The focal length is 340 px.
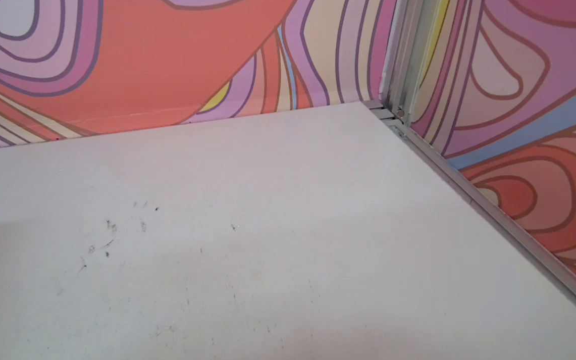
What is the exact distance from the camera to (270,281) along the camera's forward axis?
0.773 ft

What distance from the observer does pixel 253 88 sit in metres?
0.454

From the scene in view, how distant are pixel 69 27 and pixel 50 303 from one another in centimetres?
28.5

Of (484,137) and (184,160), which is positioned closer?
(184,160)

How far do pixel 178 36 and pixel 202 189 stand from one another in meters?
0.191

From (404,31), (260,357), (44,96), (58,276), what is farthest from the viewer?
(404,31)

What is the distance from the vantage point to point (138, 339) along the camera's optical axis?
0.650ft

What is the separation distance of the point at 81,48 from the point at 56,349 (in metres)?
0.309

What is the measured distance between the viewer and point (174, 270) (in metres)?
0.239

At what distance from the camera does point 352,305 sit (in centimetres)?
22.4

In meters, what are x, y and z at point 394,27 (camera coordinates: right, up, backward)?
(0.136, 0.186, -0.461)

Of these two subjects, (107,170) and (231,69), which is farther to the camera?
(231,69)

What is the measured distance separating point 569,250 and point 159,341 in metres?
0.349

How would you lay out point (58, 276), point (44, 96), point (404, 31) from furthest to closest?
1. point (404, 31)
2. point (44, 96)
3. point (58, 276)

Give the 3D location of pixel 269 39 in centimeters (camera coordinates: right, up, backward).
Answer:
(-2.6, 16.2, -42.8)

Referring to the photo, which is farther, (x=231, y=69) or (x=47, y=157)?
(x=231, y=69)

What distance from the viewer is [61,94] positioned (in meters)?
0.388

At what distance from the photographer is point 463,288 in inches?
9.37

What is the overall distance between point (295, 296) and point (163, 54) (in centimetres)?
31.4

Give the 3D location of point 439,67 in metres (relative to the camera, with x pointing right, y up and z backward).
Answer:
(0.186, 0.130, -0.443)

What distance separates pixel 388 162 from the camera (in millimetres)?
355

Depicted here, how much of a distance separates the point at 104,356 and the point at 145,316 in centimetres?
3.0

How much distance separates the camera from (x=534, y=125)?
33.1 centimetres
